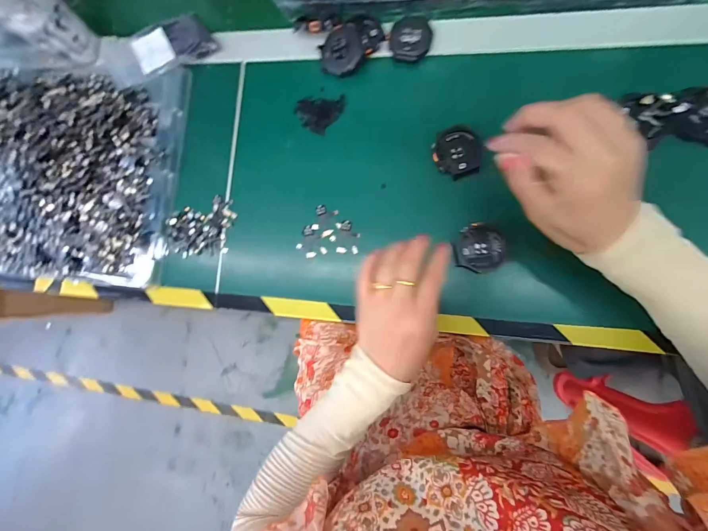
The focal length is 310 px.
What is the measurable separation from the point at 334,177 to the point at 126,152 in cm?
25.5

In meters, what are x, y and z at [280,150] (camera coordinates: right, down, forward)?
(-0.085, -0.133, 0.354)

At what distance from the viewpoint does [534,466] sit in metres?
0.231

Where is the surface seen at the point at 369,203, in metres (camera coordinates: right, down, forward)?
(0.020, -0.077, 0.381)

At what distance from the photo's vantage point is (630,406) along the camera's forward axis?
0.722 metres

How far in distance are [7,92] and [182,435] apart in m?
1.129

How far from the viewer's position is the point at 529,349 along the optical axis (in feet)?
3.148

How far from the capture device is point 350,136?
362 mm

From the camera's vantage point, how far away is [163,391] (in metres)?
1.215

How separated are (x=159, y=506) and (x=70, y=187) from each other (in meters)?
1.614

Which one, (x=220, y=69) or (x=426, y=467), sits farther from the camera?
(x=220, y=69)

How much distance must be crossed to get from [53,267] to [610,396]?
3.702 ft

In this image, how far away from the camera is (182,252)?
36.1cm

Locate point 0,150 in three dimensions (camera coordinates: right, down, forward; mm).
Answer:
(-433, -141, 375)

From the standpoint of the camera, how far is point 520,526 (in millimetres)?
189

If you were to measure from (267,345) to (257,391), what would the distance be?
168 millimetres

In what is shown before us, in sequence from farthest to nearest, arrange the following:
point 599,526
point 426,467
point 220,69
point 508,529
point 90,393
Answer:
1. point 90,393
2. point 220,69
3. point 426,467
4. point 508,529
5. point 599,526

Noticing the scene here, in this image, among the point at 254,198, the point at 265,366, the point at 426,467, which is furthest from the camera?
the point at 265,366

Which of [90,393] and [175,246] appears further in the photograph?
[90,393]

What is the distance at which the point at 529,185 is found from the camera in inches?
8.60

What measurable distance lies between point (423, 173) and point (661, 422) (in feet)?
2.547

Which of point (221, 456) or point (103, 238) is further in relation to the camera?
point (221, 456)

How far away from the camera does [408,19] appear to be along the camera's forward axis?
340 millimetres
